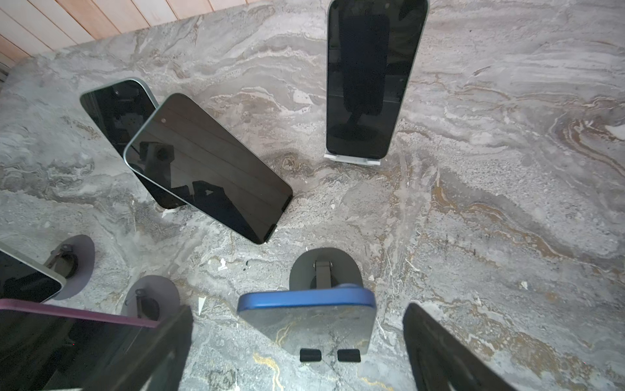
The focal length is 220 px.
Suppose the image is a map with north at the top. Is the blue-edged phone at <306, 322> north of the teal-edged phone at <206, 165>?
=> no
With x growing to the right, is centre_x minus the teal-edged phone at <206, 165>'s x greater than zero?
=> yes
Wedging a spacer between the teal-edged phone at <206, 165> and the blue-edged phone at <306, 322>, should it be placed just right or left of the blue-edged phone at <306, 322> in the image?
=> left
